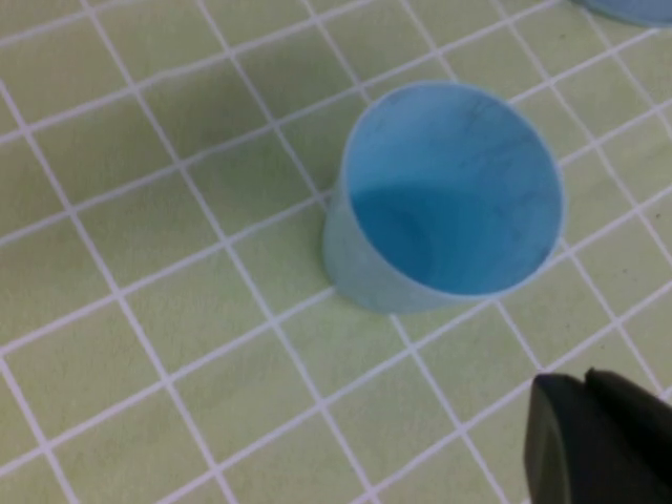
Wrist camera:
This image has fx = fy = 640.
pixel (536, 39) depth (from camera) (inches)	14.1
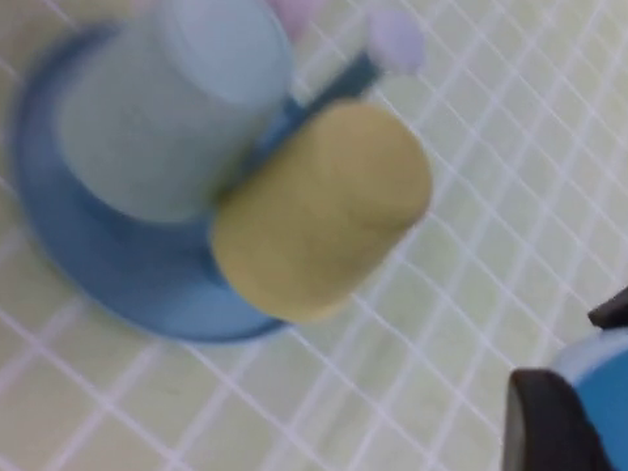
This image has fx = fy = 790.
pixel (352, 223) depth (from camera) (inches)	12.6
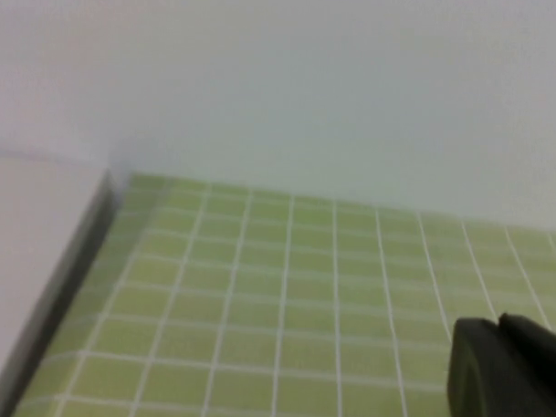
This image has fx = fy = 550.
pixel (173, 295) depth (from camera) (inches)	19.3
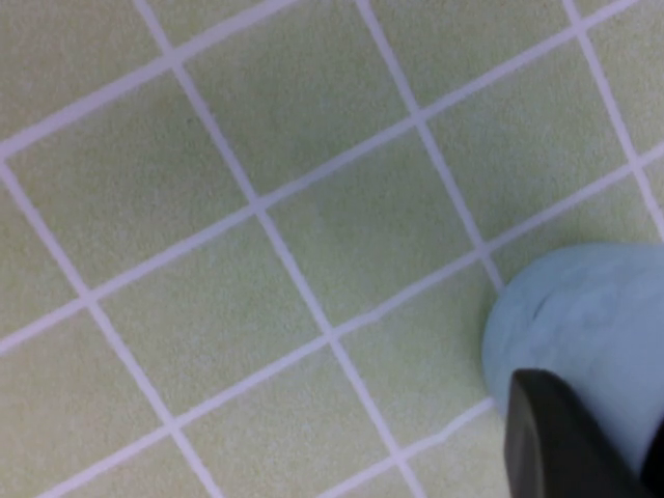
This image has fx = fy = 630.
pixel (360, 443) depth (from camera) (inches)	7.1
